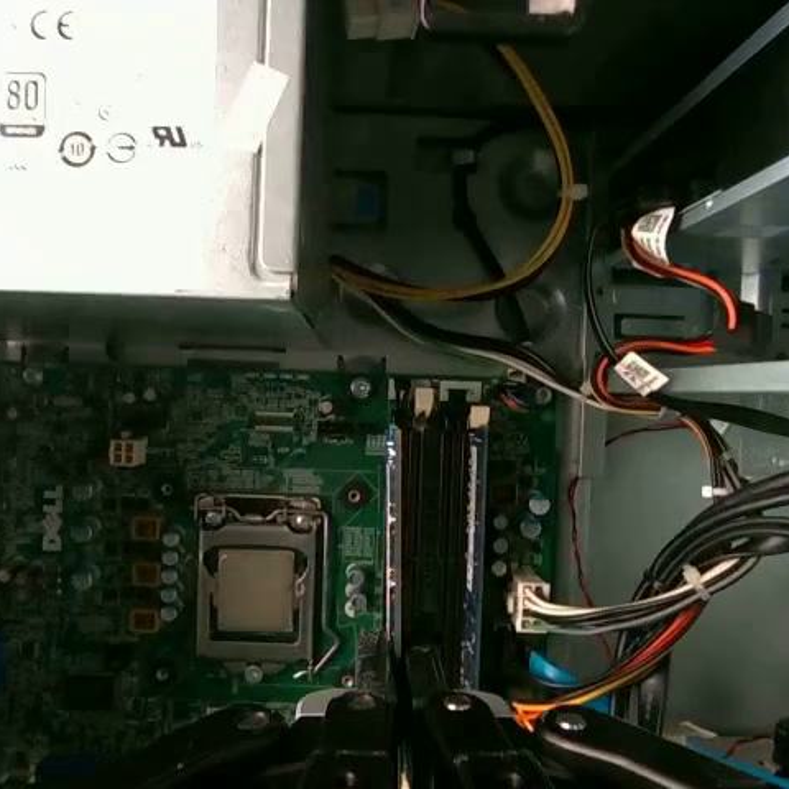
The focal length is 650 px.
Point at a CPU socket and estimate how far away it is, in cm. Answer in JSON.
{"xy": [257, 543], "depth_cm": 25.6}
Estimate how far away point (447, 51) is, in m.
0.211
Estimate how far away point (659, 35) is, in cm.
18.6
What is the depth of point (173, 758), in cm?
8.9
